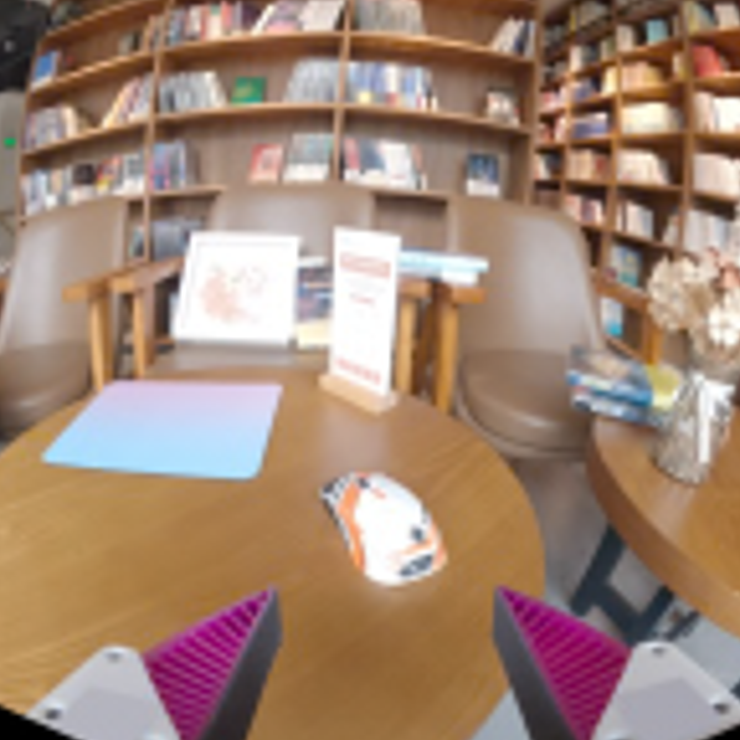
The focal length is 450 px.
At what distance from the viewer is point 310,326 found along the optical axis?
1040 mm

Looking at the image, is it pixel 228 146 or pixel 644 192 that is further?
pixel 644 192

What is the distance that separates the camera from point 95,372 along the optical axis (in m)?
0.88

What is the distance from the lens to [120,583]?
0.27 meters

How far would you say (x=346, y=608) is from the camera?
276mm

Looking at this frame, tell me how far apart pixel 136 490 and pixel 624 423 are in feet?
2.02

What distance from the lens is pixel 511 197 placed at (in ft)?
6.76

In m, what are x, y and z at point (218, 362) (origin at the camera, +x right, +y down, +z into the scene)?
(-0.321, -0.022, 0.918)

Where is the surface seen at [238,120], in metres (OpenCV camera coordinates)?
(-0.650, -1.250, 1.907)

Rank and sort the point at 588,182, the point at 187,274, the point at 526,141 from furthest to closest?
the point at 588,182
the point at 526,141
the point at 187,274

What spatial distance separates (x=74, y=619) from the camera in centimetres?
22.8

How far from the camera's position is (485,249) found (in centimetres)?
112.6

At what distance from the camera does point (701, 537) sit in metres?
0.34

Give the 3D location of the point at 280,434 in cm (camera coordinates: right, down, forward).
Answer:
(-9.9, 6.8, 48.2)

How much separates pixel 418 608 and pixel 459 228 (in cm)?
101.2

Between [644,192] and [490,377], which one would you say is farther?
[644,192]

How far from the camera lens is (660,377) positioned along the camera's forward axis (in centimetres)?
62.6

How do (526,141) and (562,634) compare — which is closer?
(562,634)

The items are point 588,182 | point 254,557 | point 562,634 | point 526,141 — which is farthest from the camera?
point 588,182

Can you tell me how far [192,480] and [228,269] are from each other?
0.78 meters

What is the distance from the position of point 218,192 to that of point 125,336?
3.815 feet

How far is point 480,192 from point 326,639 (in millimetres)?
2050

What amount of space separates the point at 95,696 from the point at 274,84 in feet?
7.81
